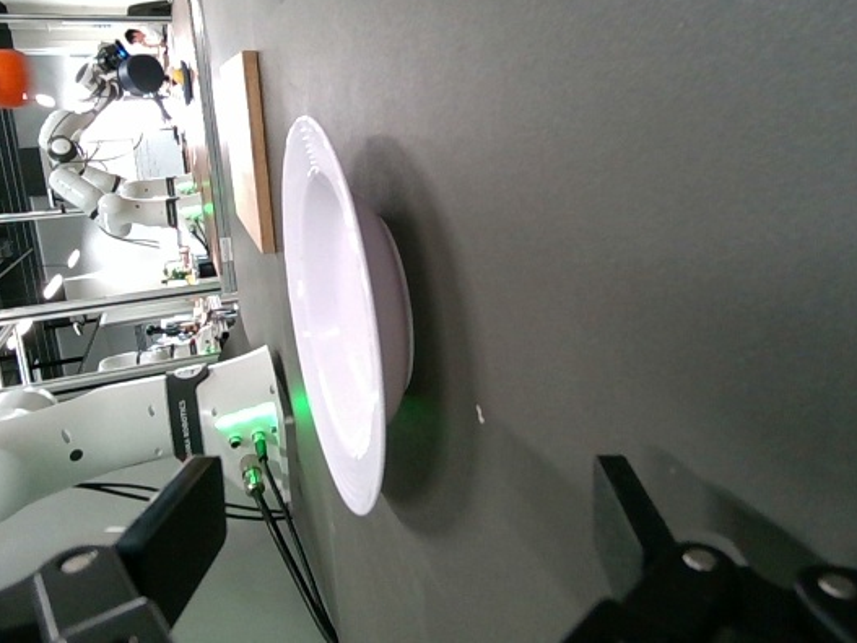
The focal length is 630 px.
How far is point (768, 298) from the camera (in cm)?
12.5
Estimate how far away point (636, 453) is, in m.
0.168
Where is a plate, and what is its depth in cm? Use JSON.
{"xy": [347, 284], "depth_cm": 39.7}
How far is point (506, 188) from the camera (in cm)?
21.5
